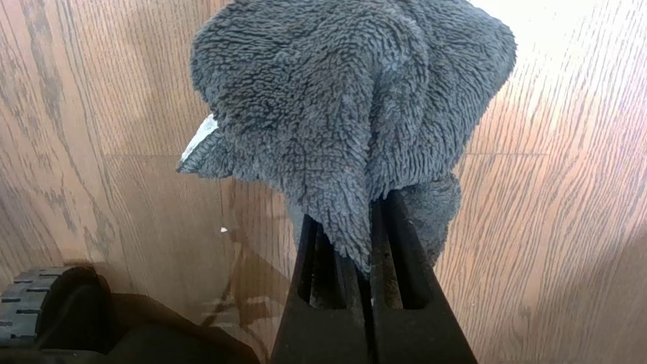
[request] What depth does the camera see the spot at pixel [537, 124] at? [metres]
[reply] About 0.485 metres
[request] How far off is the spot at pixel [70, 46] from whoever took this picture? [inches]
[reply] About 16.8 inches
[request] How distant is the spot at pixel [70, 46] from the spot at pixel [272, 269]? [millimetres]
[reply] About 346 millimetres
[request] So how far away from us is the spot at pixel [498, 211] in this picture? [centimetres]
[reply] About 53.3 centimetres
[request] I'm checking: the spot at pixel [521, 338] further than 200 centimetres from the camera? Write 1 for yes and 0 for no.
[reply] 0
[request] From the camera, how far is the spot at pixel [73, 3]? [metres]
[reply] About 0.410 metres
